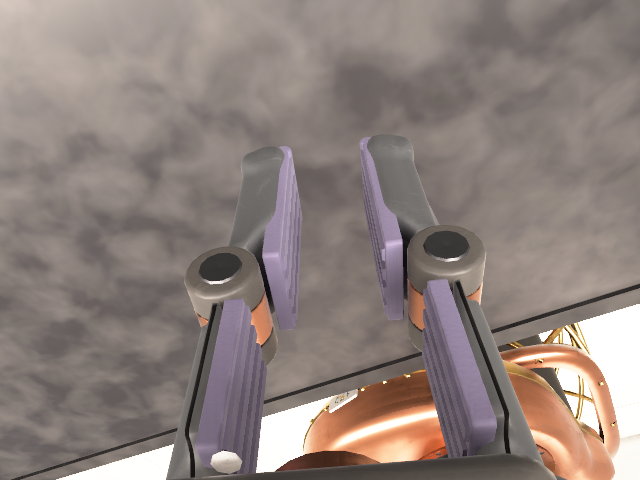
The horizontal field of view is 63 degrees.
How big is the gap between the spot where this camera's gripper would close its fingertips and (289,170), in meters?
0.01

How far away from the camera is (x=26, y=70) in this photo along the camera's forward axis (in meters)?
0.35

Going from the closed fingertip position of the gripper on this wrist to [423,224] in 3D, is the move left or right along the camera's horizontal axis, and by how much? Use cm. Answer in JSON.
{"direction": "right", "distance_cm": 1.8}

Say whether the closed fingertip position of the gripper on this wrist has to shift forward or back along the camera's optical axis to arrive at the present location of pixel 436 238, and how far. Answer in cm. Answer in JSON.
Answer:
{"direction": "back", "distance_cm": 3.3}

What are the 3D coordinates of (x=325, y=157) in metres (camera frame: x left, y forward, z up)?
(-0.004, 0.399, 0.063)

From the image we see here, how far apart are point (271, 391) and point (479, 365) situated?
0.54 m

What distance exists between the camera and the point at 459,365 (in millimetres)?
82

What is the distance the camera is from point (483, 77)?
1.186 ft

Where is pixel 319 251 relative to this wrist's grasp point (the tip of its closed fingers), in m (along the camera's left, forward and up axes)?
(0.003, 0.324, -0.018)

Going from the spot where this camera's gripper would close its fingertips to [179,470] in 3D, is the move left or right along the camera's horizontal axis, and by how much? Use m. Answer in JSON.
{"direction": "left", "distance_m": 0.024}

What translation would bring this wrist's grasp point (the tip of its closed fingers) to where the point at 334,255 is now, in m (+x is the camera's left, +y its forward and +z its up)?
(-0.010, 0.328, -0.021)

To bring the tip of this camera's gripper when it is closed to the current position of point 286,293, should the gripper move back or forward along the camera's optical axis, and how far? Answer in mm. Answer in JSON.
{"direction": "back", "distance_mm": 22}

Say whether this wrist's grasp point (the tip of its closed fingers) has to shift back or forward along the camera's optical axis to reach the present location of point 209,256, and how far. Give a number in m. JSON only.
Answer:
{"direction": "back", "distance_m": 0.029}

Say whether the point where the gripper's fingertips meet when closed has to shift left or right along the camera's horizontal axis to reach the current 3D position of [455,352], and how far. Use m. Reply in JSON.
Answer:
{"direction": "right", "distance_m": 0.019}

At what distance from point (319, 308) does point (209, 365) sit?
42.3cm

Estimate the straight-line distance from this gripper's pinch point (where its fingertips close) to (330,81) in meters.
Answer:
0.25

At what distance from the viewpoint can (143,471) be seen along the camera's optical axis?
8.356 ft

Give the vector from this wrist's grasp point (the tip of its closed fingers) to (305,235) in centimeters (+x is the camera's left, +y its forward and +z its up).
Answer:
(1.5, 31.2, -0.4)

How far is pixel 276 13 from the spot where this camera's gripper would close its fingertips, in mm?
239

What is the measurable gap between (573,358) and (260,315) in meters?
0.67
